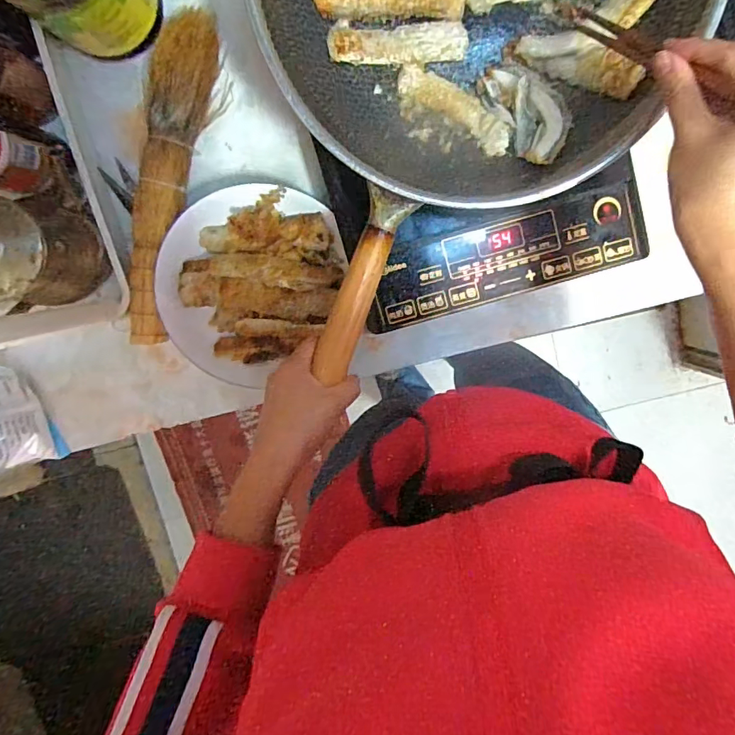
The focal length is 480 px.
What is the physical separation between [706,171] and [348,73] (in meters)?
0.28

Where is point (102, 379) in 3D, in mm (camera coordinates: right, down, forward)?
(-277, 9, 539)

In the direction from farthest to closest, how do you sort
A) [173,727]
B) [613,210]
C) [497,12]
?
[613,210]
[497,12]
[173,727]

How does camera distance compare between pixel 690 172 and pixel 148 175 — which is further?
pixel 148 175

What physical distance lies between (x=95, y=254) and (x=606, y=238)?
47.5 centimetres

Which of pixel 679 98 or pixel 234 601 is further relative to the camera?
pixel 234 601

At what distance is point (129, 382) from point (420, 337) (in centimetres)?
31.5

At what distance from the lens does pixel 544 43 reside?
0.35 metres

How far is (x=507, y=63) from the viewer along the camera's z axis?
1.234ft

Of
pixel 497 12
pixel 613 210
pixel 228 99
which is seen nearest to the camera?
pixel 497 12

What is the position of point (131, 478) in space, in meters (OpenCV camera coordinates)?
(-0.629, 0.288, 1.390)

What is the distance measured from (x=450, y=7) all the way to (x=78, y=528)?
1.84 meters

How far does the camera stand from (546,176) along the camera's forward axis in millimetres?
363

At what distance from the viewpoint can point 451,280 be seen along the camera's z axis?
1.452 feet

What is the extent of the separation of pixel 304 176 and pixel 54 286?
24.3 centimetres

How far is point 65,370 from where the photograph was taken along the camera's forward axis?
529 millimetres

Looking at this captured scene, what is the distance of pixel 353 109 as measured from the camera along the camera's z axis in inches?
15.20

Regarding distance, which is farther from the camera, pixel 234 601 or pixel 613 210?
pixel 613 210

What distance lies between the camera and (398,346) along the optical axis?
0.51m

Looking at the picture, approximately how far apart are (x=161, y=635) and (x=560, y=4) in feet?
1.76

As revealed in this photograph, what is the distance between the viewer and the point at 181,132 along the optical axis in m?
0.43

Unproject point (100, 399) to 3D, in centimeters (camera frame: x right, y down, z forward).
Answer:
(-28.0, 3.0, 54.4)

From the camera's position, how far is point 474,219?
0.43 m
